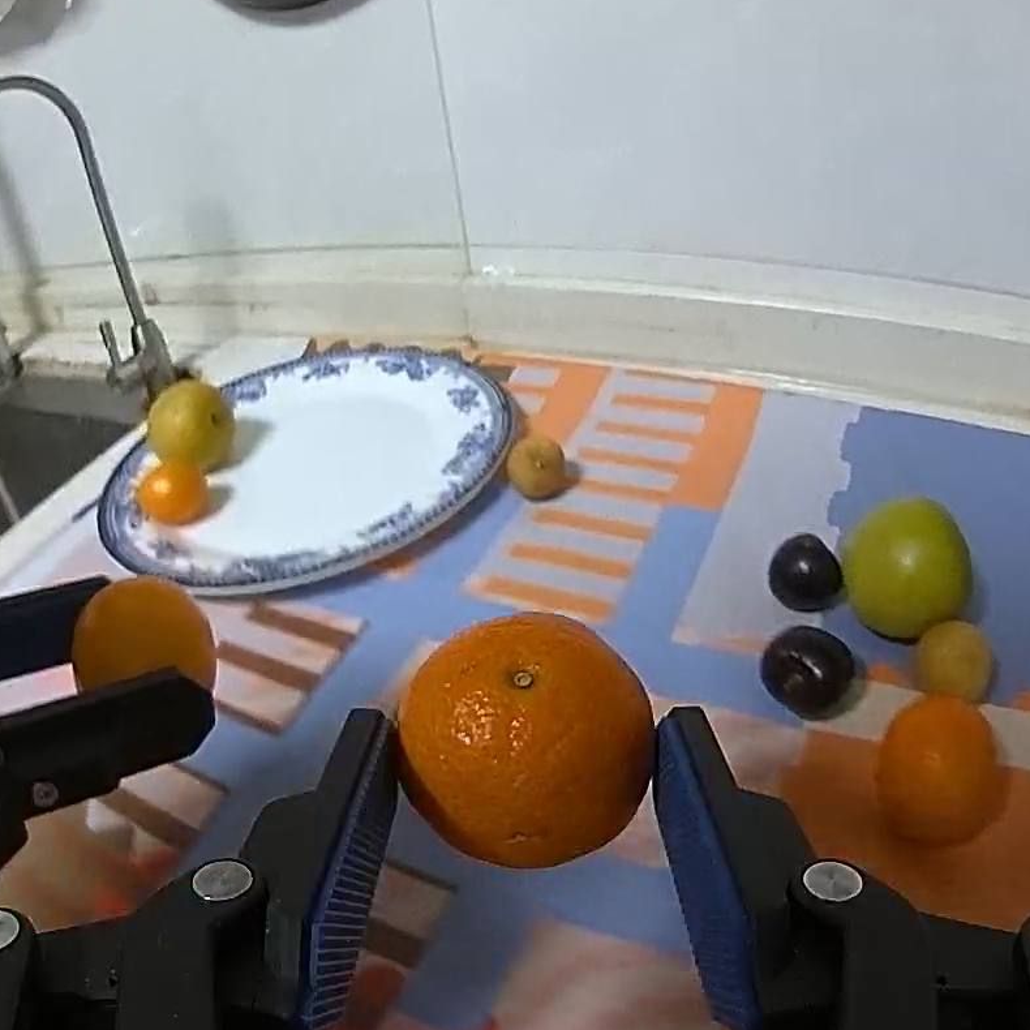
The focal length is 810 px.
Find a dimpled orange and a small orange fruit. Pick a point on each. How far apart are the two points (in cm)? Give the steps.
Dimpled orange: at (522, 735), depth ≈ 10.6 cm
Small orange fruit: at (171, 488), depth ≈ 36.3 cm
Offset across the image ≈ 17.6 cm
Depth offset = 36.3 - 10.6 = 25.7 cm
Straight-line distance = √(offset across the image² + depth offset²) = √(17.6² + 25.7²) = 31.1 cm
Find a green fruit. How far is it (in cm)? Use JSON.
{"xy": [905, 563], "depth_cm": 24.3}
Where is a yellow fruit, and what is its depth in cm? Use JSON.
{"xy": [188, 423], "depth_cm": 38.7}
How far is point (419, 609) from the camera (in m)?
0.31
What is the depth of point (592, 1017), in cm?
17.6
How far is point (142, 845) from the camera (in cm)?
22.9
